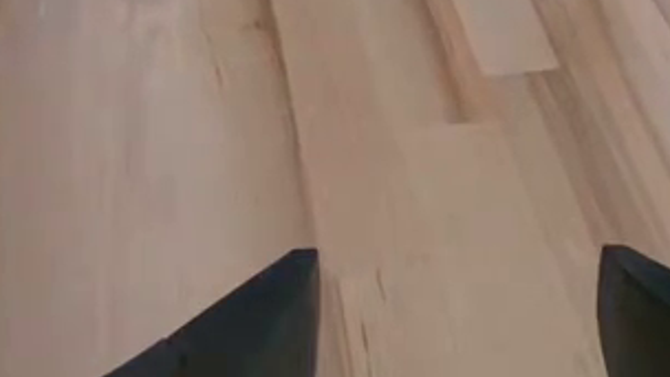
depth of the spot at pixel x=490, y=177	31 centimetres
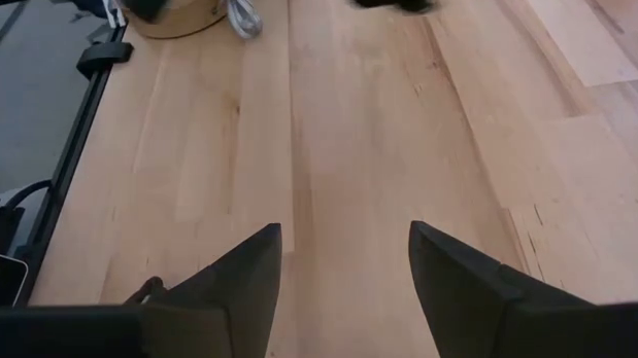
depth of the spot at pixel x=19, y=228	26 centimetres
